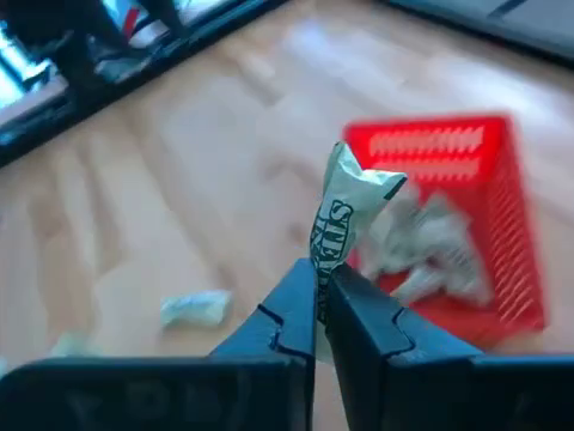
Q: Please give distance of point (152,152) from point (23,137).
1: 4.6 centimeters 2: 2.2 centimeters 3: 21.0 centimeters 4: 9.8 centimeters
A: 3
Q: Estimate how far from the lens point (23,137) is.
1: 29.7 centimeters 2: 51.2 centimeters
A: 2
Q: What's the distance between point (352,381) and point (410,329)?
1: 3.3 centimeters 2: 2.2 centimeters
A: 2
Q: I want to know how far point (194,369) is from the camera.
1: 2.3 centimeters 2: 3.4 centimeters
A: 2
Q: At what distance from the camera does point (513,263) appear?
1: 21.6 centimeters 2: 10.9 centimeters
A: 1
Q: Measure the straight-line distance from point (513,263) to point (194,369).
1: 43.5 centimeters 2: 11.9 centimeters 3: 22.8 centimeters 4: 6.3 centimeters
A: 3
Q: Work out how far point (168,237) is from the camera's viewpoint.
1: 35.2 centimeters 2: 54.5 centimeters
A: 1
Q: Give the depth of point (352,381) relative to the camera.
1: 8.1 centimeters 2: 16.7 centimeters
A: 1
